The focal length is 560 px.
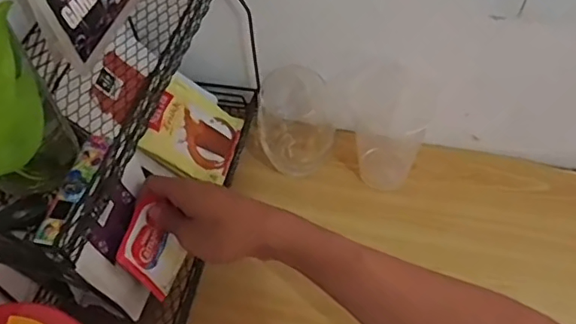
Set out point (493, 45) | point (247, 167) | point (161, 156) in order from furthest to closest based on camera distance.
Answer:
point (247, 167) → point (161, 156) → point (493, 45)

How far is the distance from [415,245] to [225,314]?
214mm

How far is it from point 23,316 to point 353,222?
0.340m

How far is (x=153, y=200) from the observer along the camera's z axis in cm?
50.1

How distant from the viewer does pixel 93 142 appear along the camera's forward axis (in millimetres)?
404

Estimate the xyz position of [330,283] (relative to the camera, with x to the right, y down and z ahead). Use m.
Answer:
(0.034, 0.096, 0.441)

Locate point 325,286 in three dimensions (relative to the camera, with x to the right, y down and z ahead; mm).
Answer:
(30, 99, 445)

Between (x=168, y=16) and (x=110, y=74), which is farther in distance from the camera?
(x=110, y=74)

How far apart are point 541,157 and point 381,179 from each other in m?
0.179

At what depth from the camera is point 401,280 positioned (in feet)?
1.334

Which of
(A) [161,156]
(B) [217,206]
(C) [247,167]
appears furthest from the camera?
(C) [247,167]

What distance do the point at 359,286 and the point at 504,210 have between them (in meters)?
0.261

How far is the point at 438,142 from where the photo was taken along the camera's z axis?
2.120 ft

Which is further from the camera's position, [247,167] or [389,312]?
[247,167]

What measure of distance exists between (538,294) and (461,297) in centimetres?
22.5

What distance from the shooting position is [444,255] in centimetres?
59.4

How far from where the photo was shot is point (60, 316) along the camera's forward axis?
0.409 metres

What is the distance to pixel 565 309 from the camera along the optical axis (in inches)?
22.01

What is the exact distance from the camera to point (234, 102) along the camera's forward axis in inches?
26.21

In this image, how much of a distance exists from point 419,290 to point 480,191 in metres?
0.260

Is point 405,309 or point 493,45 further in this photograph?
point 493,45

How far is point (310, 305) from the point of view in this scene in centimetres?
56.5

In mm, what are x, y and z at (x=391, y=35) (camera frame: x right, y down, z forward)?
(100, -121, 536)
